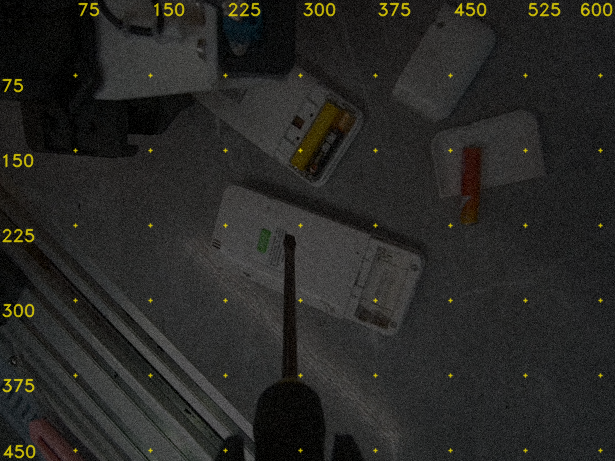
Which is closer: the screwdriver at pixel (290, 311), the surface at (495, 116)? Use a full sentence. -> In the comparison between the screwdriver at pixel (290, 311) and the surface at (495, 116), the closer to the camera is the screwdriver at pixel (290, 311).
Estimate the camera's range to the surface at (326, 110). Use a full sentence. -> The z-distance from the camera to the surface at (326, 110) is 23.8 centimeters.
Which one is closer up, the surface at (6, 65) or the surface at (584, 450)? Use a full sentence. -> Between the surface at (6, 65) and the surface at (584, 450), the lens is nearest to the surface at (6, 65).
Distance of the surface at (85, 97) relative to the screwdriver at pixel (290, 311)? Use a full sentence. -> From the screwdriver at pixel (290, 311) to the surface at (85, 97) it is 13.3 centimeters.
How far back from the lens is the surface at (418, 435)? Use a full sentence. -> The camera is separated from the surface at (418, 435) by 24.9 centimeters.
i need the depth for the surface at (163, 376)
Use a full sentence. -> Relative to the camera, the surface at (163, 376) sits at a depth of 30.5 centimeters.
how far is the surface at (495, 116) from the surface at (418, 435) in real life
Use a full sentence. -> The real-world distance between the surface at (418, 435) and the surface at (495, 116) is approximately 19.6 centimeters.
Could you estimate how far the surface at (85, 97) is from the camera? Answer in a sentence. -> The distance between the camera and the surface at (85, 97) comes out to 17.0 centimeters.
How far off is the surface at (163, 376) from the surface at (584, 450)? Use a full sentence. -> A straight line from the surface at (584, 450) to the surface at (163, 376) would be 29.7 centimeters long.
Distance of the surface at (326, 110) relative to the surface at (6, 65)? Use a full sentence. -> Between the surface at (6, 65) and the surface at (326, 110), the distance is 16.2 centimeters.
